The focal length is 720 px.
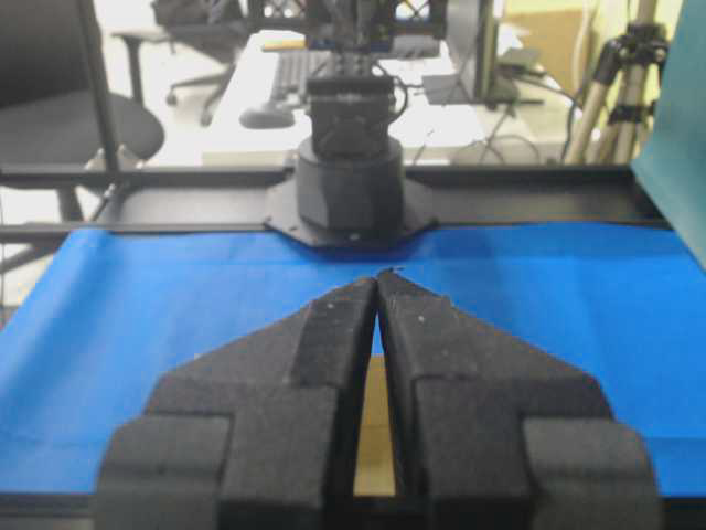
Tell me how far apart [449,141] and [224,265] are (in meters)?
0.784

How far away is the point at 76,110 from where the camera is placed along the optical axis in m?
1.669

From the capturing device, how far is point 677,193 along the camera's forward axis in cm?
74.0

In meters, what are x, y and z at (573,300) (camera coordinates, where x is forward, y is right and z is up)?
(0.655, 0.205, -0.024)

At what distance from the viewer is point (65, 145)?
1484 mm

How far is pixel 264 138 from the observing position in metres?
1.223

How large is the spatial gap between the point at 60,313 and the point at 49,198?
0.338 metres

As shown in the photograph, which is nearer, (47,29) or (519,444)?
(519,444)

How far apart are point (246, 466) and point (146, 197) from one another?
2.780 feet

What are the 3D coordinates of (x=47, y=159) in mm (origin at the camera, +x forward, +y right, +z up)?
(1420, -595, 228)

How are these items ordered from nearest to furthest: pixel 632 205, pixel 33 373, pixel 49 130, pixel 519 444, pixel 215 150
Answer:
pixel 519 444
pixel 33 373
pixel 632 205
pixel 215 150
pixel 49 130

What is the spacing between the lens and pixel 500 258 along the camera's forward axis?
0.725 m

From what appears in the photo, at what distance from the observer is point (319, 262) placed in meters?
0.741

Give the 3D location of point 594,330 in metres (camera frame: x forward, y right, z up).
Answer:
(0.615, 0.211, -0.048)

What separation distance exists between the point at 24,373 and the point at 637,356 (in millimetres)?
504

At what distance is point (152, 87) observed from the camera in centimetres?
349.8

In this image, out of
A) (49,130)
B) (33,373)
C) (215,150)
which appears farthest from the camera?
(49,130)

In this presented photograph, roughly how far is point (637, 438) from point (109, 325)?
62.4cm

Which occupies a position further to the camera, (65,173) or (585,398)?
(65,173)

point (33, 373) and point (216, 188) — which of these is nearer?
point (33, 373)

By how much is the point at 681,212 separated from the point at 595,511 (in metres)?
0.735

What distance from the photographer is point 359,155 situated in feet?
2.345

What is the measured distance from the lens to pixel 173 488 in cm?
8.0
